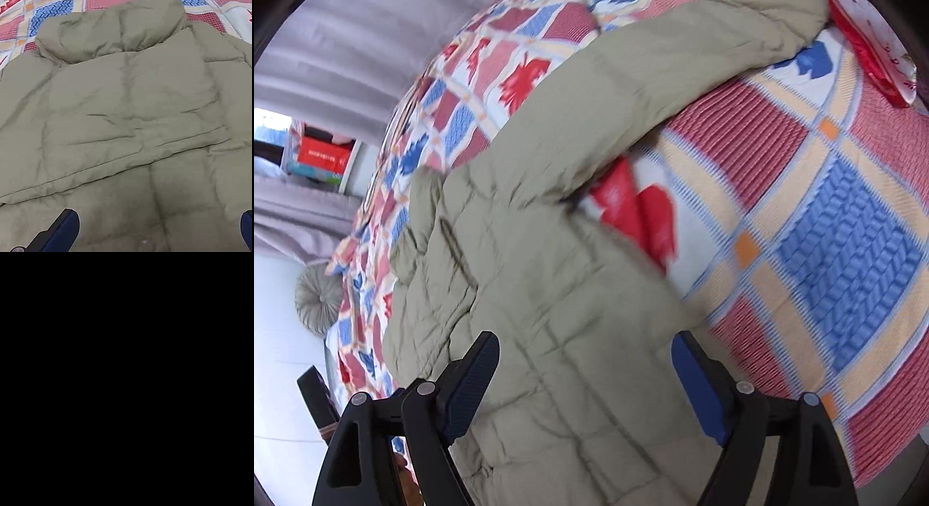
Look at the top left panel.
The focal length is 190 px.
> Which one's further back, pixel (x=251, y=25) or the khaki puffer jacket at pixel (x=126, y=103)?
pixel (x=251, y=25)
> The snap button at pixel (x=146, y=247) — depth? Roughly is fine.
about 141mm
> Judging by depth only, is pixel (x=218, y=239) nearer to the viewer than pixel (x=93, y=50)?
yes
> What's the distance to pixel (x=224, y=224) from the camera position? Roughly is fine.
about 139mm
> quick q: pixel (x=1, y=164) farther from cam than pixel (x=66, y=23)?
no
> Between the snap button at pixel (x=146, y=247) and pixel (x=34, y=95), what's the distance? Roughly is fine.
about 205mm
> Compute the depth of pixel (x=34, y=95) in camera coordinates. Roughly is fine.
about 219mm
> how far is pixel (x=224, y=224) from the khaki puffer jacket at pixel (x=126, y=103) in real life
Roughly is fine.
about 152mm
